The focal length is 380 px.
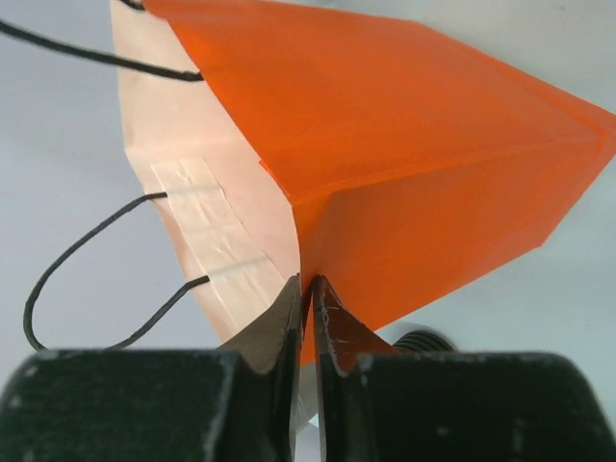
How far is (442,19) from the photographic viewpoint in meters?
0.340

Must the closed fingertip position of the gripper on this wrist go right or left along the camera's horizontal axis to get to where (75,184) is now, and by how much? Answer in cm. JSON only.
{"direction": "left", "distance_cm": 33.8}

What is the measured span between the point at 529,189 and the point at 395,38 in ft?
0.459

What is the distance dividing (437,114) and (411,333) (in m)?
0.340

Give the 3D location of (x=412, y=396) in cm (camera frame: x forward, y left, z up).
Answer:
(3.1, -0.8, -1.3)

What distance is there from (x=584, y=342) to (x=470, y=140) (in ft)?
0.955

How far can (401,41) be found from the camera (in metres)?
0.261

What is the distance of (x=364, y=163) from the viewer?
137mm

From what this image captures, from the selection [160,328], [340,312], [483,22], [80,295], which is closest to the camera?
[340,312]

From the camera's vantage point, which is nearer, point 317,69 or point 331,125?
point 331,125

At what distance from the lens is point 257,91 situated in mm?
155

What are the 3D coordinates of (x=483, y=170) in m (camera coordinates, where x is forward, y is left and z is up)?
(0.168, -0.077, 0.028)

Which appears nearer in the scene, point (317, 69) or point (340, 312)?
point (340, 312)

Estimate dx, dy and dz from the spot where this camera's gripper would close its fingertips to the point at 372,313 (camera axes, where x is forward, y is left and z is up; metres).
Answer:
(0.042, -0.033, -0.023)

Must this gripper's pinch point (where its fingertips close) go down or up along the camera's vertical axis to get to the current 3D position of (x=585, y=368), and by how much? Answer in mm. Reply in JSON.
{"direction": "down", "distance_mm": 110}

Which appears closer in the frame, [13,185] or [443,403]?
[443,403]

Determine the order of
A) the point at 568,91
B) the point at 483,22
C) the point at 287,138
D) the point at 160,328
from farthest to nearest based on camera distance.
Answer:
the point at 160,328, the point at 483,22, the point at 568,91, the point at 287,138

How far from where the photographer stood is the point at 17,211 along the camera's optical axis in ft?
1.626

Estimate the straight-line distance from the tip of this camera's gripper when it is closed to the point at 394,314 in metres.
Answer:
0.081

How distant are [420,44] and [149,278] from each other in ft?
1.756

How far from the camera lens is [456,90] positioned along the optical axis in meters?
0.214

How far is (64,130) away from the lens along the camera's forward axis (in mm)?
525

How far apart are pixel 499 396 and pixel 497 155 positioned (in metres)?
0.161

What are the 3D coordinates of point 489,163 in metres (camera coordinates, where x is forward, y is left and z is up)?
(0.166, -0.079, 0.032)

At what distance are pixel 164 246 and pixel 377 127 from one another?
1.808ft

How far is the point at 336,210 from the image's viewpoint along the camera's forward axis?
0.126m

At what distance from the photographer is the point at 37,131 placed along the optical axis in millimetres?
504
